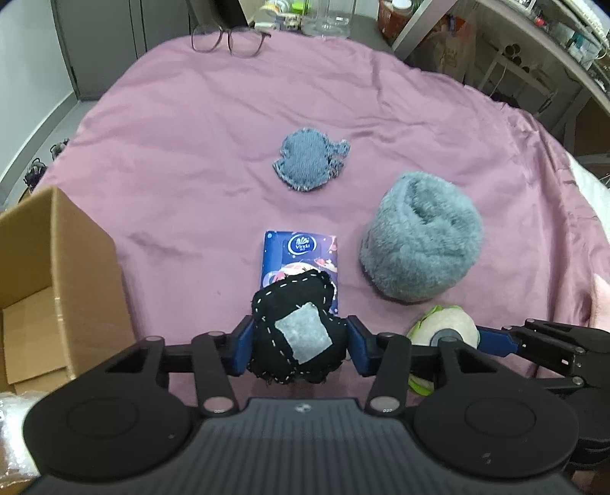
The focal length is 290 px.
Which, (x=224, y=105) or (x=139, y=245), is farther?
(x=224, y=105)

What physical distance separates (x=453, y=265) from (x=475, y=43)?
33.93 inches

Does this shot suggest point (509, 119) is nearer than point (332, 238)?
No

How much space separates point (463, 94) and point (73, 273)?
0.545 m

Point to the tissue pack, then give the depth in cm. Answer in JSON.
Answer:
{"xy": [299, 253], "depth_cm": 18.9}

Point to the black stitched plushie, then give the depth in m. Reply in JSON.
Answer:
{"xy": [295, 333], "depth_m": 0.124}

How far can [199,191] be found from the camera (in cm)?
22.8

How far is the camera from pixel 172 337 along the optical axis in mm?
175

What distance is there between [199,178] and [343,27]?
21.34 inches

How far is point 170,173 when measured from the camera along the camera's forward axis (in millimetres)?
235

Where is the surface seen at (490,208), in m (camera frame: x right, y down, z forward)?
(0.208, -0.050, 0.259)

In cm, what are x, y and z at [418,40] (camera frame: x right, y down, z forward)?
(27.1, -49.6, 47.8)

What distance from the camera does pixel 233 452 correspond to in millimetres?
44

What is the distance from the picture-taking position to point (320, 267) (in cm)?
18.8

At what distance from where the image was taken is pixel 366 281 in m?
0.208

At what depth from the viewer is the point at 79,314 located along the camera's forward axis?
0.319ft

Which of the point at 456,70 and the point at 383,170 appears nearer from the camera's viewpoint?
the point at 383,170

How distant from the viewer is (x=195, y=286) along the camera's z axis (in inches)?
7.60

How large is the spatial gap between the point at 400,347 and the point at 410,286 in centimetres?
9.1
